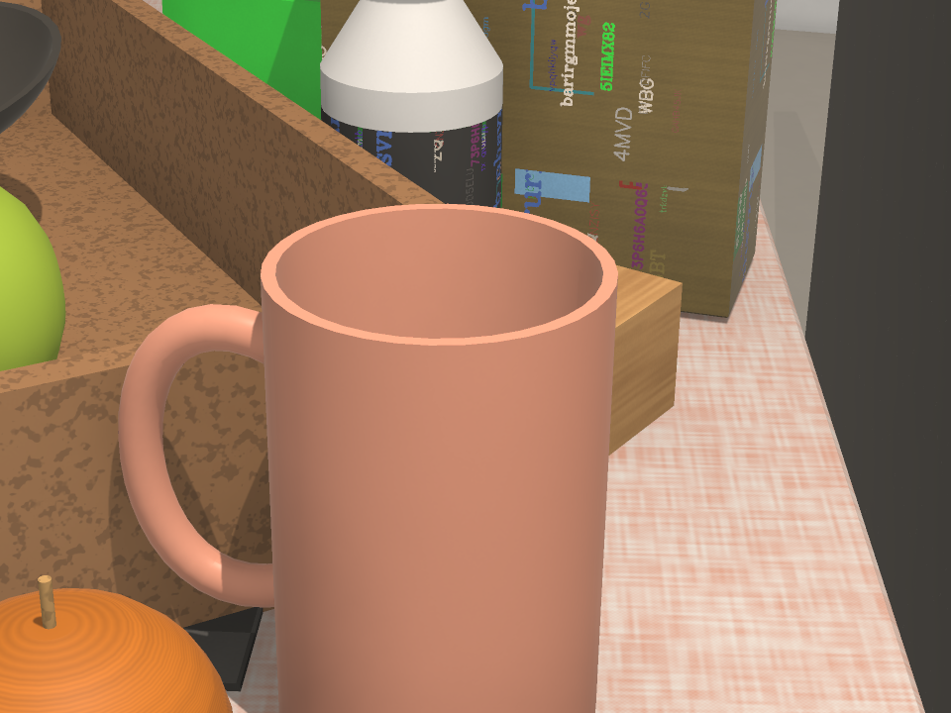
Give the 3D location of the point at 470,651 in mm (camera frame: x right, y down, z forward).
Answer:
(-1, 60, 369)

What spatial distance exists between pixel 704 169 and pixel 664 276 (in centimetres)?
4.1

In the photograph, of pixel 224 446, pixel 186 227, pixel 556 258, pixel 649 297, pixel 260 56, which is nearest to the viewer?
pixel 556 258

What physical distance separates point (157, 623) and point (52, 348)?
0.179 meters

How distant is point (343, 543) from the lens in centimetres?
36.2

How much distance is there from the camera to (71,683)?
32.5 centimetres

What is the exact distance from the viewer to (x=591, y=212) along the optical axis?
0.601 metres

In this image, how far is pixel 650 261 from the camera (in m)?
0.602

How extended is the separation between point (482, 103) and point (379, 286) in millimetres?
160

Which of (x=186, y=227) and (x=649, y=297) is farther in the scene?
(x=186, y=227)

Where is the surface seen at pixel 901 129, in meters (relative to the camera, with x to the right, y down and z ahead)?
(0.318, -0.170, 1.354)

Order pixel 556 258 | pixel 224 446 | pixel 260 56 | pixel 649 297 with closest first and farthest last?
pixel 556 258 → pixel 224 446 → pixel 649 297 → pixel 260 56

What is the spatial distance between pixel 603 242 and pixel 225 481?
214 mm

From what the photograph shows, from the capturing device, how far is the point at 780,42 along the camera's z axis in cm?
373.6

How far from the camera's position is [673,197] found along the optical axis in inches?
23.25

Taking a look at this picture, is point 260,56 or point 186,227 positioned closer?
point 186,227

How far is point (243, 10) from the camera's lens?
0.738m

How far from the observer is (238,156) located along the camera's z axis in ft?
1.956

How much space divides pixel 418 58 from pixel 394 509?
22.0cm

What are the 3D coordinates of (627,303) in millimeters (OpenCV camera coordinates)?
(44, -15, 520)

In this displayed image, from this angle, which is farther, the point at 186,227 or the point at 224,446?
the point at 186,227

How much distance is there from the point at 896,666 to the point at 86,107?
17.13 inches

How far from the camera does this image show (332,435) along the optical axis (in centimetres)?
35.3
